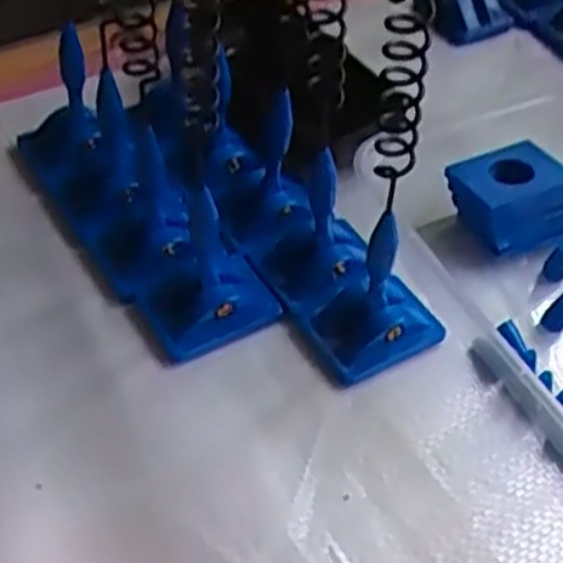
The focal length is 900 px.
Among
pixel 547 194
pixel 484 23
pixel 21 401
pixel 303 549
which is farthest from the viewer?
pixel 484 23

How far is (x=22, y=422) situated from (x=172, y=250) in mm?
86

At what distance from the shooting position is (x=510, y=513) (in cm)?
28.0

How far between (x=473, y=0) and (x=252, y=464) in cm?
30.5

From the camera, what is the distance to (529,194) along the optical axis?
1.169ft

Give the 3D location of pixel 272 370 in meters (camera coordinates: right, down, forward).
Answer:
(-0.003, 0.032, 0.320)

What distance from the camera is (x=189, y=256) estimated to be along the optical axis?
0.334 m

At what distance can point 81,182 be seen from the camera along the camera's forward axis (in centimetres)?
37.4

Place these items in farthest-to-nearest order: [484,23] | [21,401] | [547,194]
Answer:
[484,23] > [547,194] > [21,401]

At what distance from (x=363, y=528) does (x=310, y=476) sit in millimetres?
25

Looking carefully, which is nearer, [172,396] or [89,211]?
[172,396]

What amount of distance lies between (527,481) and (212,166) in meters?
0.175

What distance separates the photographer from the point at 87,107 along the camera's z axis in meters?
0.394

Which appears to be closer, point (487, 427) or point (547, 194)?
point (487, 427)

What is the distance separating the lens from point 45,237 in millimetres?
357

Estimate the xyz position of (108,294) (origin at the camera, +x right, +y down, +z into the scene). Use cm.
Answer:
(-6.5, 0.5, 33.8)

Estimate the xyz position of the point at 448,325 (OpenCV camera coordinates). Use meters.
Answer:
(0.062, 0.017, 0.336)

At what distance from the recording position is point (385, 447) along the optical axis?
298 mm

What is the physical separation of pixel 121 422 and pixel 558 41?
0.316 m

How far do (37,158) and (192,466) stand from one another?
0.561ft

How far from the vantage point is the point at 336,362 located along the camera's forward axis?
31.8 centimetres

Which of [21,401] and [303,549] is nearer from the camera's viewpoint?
[303,549]

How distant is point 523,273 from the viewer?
0.354 m
